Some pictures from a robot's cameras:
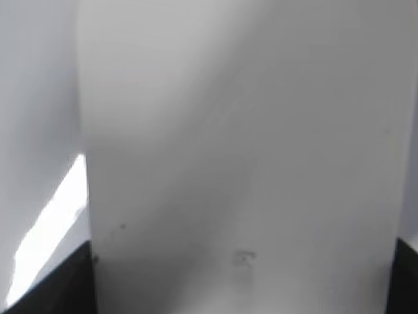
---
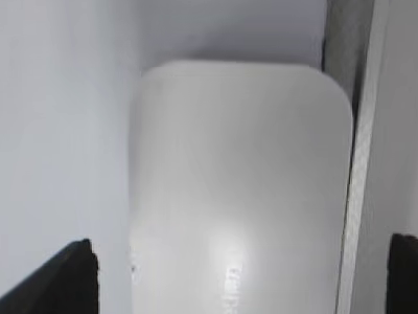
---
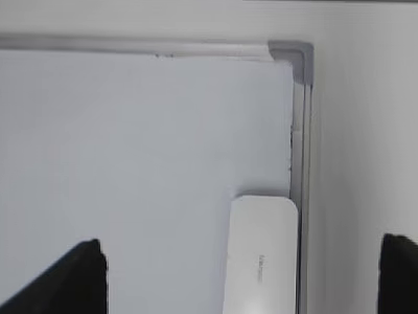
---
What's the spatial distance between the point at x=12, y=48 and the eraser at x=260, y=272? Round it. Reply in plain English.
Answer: Straight-line distance, the point at x=12, y=48 to the eraser at x=260, y=272: 14 inches.
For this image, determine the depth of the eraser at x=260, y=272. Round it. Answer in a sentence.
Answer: The eraser at x=260, y=272 has a depth from the camera of 18 inches.
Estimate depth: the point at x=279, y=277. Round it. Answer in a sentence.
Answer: The point at x=279, y=277 lies at roughly 18 inches from the camera.
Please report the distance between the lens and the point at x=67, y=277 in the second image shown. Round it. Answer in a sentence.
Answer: The picture puts the point at x=67, y=277 in the second image shown at a depth of 4 inches.
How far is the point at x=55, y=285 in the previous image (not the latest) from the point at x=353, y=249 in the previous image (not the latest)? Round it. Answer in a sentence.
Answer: distance from the point at x=55, y=285 in the previous image (not the latest) to the point at x=353, y=249 in the previous image (not the latest) is roughly 5 inches
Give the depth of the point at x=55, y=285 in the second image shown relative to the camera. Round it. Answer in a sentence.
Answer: The camera depth at the point at x=55, y=285 in the second image shown is 4 inches.
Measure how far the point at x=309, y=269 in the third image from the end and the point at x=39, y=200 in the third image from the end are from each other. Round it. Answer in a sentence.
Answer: Measured point to point, the point at x=309, y=269 in the third image from the end and the point at x=39, y=200 in the third image from the end are 3 inches apart.
